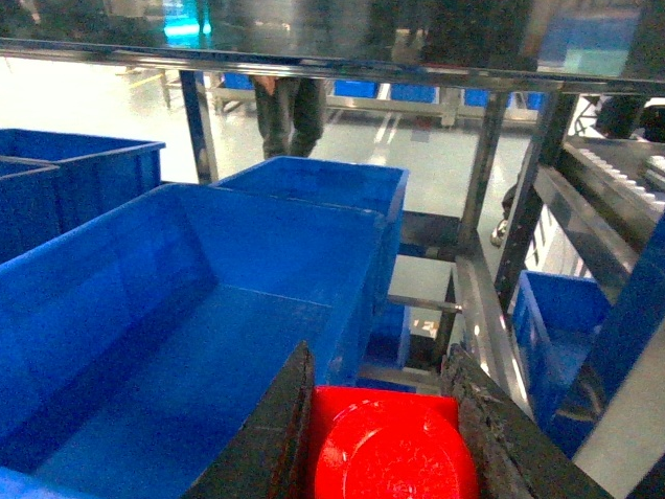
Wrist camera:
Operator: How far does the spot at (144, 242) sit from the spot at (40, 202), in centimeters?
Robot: 33.7 centimeters
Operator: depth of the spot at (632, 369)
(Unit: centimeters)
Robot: 19.8 centimeters
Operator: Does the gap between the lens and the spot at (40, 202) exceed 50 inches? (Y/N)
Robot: N
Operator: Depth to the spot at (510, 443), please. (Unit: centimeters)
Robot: 6.7 centimeters
